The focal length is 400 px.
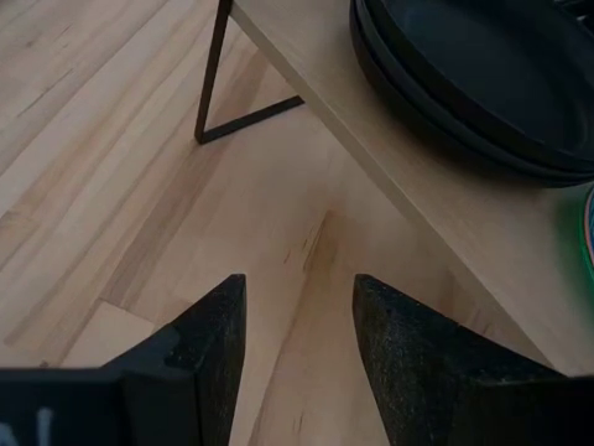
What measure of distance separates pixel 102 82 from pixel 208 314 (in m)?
0.373

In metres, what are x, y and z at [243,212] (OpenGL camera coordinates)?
(-0.049, 0.009, -0.357)

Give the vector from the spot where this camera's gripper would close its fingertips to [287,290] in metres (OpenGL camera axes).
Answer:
(-0.011, -0.036, -0.227)

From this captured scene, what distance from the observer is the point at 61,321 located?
268mm

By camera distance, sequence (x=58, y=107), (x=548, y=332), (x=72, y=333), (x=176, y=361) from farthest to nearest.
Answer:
(x=58, y=107)
(x=72, y=333)
(x=548, y=332)
(x=176, y=361)

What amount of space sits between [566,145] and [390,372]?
24.1cm

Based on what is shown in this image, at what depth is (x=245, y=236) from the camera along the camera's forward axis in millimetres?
346

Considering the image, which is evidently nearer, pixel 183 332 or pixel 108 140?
pixel 183 332

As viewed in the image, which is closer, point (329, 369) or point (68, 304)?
point (68, 304)

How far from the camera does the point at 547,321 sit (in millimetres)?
211

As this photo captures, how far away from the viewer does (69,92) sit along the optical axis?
355mm

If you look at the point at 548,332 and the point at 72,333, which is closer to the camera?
the point at 548,332

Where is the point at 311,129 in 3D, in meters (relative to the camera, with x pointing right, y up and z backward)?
(0.014, 0.100, -0.430)

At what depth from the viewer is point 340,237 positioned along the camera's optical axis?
37.9cm

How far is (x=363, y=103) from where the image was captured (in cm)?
24.7

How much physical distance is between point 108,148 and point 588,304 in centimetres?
36.1

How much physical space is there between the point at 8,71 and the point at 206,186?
209mm

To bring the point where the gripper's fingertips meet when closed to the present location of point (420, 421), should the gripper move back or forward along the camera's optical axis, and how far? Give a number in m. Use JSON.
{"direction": "back", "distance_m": 0.039}

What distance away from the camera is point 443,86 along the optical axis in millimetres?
199

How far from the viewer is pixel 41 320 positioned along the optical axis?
264 mm

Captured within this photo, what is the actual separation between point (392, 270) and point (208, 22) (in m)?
0.346

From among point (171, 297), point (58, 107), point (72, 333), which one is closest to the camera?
point (72, 333)

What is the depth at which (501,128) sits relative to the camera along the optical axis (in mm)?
198

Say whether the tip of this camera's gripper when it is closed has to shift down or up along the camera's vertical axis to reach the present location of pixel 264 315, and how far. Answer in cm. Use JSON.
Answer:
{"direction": "down", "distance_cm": 5.3}

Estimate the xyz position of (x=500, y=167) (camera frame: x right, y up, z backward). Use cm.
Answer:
(10.8, 2.9, -22.0)

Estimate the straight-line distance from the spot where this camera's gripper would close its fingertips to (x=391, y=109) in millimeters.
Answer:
167

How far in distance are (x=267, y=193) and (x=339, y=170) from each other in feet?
0.285
